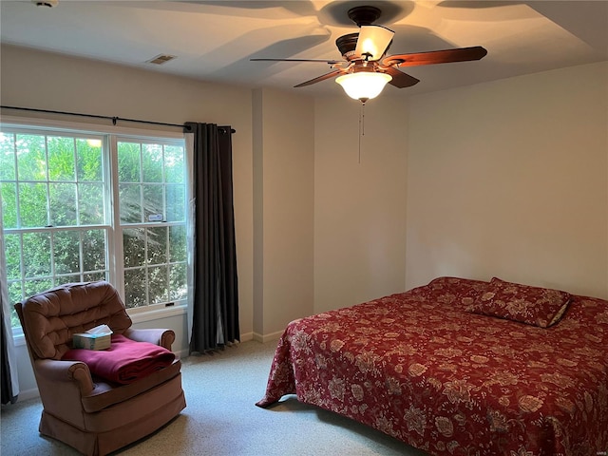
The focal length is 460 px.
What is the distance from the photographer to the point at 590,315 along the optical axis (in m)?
3.22

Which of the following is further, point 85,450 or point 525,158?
point 525,158

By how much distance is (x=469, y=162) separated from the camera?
14.1 ft

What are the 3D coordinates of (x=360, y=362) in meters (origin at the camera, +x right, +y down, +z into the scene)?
(0.34, 0.81, 2.74)

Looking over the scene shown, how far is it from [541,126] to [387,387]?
2.65 m

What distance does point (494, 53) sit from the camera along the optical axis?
3238 millimetres

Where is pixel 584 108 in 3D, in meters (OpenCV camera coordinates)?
(2.22, -0.94, 3.61)

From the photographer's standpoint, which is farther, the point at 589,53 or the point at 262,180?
the point at 262,180

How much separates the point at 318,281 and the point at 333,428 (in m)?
2.19

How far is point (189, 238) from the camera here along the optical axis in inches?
160

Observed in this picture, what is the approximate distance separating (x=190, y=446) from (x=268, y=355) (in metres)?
1.52

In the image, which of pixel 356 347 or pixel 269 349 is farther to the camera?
pixel 269 349

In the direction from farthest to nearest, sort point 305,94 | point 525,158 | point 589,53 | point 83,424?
point 305,94 > point 525,158 > point 589,53 > point 83,424

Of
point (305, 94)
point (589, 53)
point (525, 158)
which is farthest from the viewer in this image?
point (305, 94)

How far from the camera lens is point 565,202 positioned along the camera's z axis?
3.74 metres

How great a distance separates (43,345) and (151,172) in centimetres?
174

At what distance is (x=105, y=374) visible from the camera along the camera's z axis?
8.80ft

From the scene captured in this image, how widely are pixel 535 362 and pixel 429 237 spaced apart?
2.26 metres

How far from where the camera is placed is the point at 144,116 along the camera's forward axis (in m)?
3.83

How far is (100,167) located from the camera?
3.70 m

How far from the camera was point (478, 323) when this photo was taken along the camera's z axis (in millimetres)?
3275

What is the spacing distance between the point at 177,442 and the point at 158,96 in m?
2.72

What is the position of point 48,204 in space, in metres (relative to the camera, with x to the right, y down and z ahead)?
(-1.93, -0.18, 3.45)
